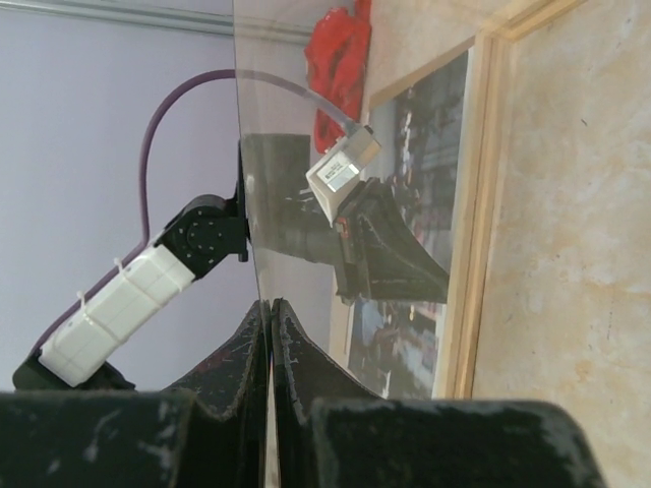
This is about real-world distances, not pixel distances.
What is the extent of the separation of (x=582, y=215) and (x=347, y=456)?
298 mm

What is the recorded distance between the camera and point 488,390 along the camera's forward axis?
1.178 ft

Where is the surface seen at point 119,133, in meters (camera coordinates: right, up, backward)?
(-0.395, 0.212, -0.808)

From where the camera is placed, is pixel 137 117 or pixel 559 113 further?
pixel 137 117

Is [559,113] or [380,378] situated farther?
[380,378]

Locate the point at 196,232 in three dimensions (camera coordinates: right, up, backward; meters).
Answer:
(-0.123, 0.011, -0.411)

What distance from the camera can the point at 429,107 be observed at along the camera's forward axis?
49.4 centimetres

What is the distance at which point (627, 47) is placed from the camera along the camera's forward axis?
26.2 centimetres

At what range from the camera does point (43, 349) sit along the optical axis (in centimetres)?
41.6

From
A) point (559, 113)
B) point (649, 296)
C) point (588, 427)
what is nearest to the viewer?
point (649, 296)

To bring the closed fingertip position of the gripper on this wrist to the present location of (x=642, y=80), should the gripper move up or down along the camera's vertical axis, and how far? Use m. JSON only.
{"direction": "up", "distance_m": 0.110}

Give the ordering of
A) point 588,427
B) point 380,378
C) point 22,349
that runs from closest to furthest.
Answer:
point 588,427 < point 380,378 < point 22,349

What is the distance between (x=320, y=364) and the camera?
9.0 centimetres

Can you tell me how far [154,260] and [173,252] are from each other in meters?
0.020

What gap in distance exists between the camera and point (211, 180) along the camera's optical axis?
855 millimetres

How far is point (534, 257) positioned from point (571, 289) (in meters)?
0.040

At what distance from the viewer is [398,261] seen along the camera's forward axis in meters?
0.397

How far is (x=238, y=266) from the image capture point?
0.860 m

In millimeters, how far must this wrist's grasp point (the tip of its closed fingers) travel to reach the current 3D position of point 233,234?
281

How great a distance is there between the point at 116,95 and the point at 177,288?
567mm

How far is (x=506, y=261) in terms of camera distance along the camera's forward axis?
0.350m

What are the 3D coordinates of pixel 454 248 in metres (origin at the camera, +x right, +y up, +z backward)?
(0.109, -0.004, -0.389)

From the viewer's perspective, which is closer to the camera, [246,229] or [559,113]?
[559,113]

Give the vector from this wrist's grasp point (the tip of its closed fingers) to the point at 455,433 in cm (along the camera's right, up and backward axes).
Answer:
(2.8, 0.8, 11.5)

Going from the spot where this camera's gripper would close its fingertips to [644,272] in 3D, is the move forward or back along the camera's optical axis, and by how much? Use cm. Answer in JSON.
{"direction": "forward", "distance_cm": 9.4}

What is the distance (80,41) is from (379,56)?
569mm

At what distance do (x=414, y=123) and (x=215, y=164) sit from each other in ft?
1.511
